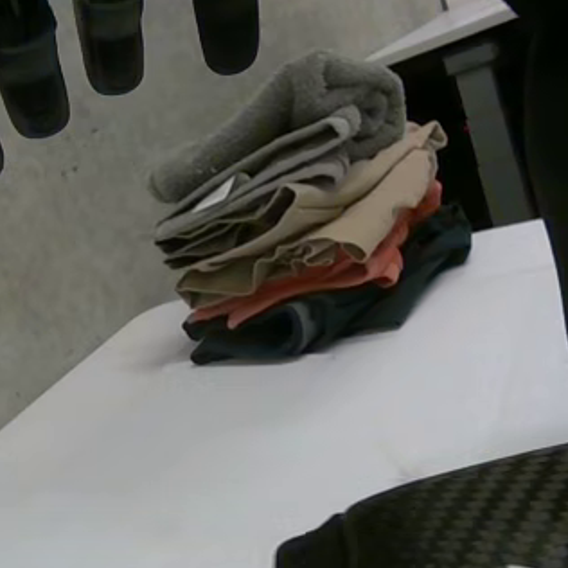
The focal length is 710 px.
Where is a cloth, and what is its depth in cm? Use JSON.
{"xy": [317, 87], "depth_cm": 52.5}
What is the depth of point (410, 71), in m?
1.69
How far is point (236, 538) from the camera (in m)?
0.42
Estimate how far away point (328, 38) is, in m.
1.61
